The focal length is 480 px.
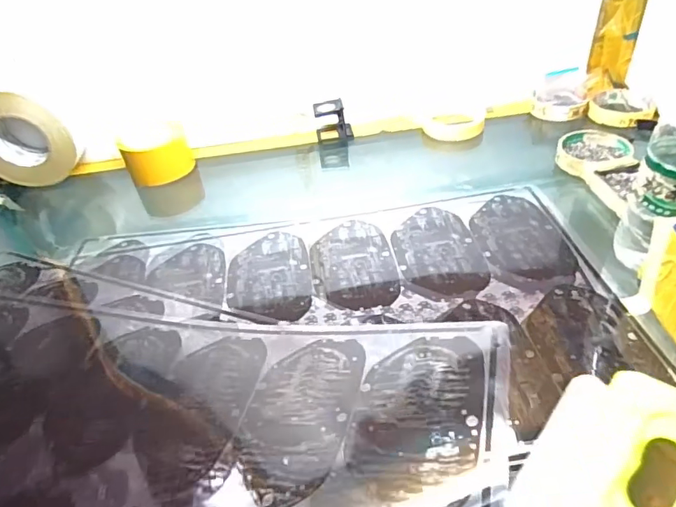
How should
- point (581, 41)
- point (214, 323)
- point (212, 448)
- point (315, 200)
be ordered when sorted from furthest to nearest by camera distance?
point (315, 200) > point (581, 41) > point (214, 323) > point (212, 448)

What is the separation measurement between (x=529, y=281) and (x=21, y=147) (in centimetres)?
71.8

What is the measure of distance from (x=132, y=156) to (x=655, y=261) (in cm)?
63.8

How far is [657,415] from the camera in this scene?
241mm

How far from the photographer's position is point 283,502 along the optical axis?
11.81 inches

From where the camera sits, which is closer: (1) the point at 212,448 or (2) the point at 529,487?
(2) the point at 529,487

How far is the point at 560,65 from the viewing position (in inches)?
31.00

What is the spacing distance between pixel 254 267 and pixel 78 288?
19.6 cm

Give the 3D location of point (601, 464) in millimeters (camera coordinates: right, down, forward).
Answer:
(131, 105, 240)

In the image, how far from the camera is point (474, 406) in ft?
1.007

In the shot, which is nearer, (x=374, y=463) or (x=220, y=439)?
(x=374, y=463)

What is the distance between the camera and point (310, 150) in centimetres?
77.3

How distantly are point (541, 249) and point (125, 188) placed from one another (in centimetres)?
66.5

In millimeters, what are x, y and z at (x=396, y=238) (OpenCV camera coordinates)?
(66, -17, 544)

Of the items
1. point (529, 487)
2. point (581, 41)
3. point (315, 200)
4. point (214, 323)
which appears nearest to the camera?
point (529, 487)

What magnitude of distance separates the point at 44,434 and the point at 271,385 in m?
0.192

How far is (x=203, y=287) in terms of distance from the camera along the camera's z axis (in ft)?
1.687

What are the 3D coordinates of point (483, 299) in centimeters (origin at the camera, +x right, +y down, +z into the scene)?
(13.9, 4.3, 46.1)

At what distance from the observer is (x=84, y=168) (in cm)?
73.7

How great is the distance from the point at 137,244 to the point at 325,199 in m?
0.417

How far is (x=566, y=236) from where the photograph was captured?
0.522 meters

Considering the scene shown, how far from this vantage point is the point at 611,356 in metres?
0.397

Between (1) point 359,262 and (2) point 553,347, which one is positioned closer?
(2) point 553,347
